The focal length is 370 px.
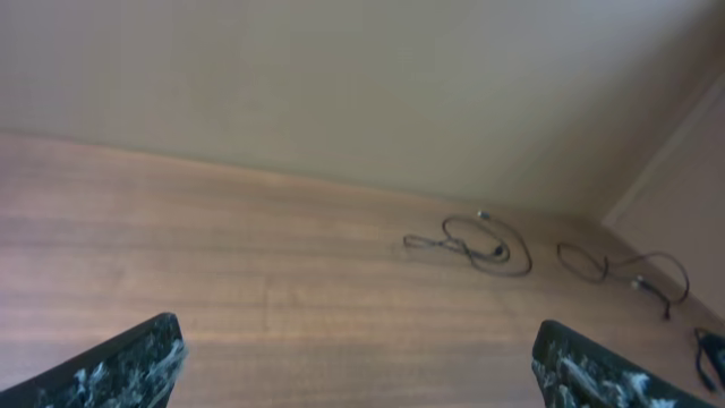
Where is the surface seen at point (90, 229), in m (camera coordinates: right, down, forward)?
(-0.342, 0.031, 0.456)

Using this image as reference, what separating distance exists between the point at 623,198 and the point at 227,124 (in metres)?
1.026

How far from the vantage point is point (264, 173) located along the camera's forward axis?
69.3 cm

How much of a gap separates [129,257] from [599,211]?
1106 mm

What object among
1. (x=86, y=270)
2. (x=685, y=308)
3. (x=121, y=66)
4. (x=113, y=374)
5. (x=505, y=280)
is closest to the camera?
(x=113, y=374)

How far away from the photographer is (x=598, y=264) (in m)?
0.810

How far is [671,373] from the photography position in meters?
0.569

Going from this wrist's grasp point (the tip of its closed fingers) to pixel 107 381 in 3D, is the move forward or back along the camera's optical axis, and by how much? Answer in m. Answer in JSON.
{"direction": "back", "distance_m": 0.028}

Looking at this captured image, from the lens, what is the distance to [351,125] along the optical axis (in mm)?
702

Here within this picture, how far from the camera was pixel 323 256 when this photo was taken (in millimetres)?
548

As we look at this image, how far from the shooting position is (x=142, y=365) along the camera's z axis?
3.07 inches

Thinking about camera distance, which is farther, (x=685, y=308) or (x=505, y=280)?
(x=685, y=308)

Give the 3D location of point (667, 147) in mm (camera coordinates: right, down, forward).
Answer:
(769, -144, 918)

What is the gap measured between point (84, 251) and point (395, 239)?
1.448ft

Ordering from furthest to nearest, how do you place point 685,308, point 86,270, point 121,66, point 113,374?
point 685,308, point 121,66, point 86,270, point 113,374

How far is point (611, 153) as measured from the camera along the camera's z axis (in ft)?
2.950

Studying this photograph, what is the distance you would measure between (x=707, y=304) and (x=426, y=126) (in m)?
0.735

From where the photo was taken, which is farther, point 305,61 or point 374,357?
point 305,61

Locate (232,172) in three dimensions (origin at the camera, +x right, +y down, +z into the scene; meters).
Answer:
(-0.236, -0.058, 0.664)

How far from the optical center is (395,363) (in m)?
0.430

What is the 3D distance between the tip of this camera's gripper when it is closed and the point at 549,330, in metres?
0.047

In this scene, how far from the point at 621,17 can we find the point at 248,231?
0.788 metres

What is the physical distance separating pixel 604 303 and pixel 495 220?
261 mm

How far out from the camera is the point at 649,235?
936 mm

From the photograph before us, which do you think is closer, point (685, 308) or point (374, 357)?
point (374, 357)

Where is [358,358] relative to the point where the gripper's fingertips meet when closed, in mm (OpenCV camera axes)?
(-4, 142, 323)

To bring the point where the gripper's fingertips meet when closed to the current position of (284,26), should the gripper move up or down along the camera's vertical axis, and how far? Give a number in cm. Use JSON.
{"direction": "up", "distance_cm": 31.6}
